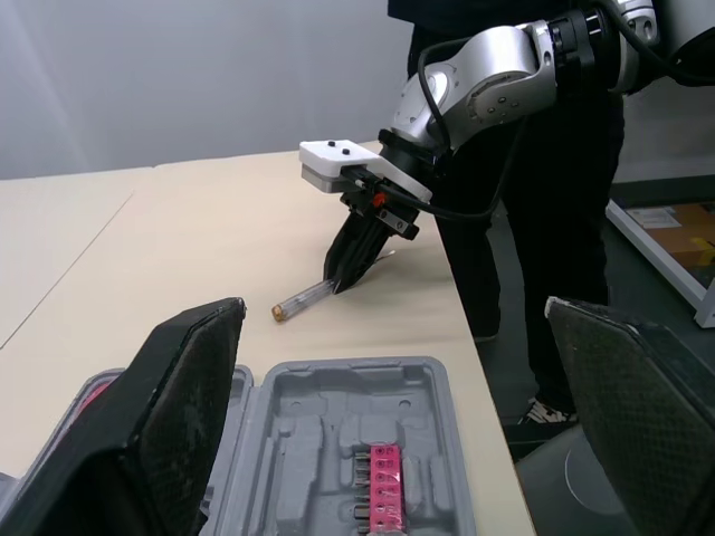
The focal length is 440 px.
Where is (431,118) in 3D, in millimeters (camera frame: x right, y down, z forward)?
(58, -117, 340)

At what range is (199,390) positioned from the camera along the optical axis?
0.241 ft

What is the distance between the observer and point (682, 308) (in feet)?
3.75

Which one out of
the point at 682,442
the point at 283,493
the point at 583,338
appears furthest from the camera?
the point at 283,493

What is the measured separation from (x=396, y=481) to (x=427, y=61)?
0.33m

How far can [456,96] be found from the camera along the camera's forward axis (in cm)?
32.7

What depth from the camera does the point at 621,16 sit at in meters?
0.28

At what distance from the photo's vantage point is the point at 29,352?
14.01 inches

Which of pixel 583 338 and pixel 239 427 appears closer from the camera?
pixel 583 338

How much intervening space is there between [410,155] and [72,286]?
13.66 inches

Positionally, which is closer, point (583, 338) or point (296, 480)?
point (583, 338)

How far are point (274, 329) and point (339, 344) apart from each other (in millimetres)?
56

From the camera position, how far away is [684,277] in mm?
1138

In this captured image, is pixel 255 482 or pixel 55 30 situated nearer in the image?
pixel 255 482

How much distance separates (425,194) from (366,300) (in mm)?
99

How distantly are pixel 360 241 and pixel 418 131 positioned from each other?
9.8 centimetres

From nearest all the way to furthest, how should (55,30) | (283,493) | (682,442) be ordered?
(682,442) → (283,493) → (55,30)

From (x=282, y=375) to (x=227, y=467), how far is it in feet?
0.21

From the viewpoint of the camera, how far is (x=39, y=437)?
286mm

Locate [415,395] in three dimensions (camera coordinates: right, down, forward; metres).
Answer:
(0.037, 0.080, 0.281)

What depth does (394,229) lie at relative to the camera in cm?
34.3

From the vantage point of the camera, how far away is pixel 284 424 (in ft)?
0.87

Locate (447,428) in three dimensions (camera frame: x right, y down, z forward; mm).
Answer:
(51, 89, 249)
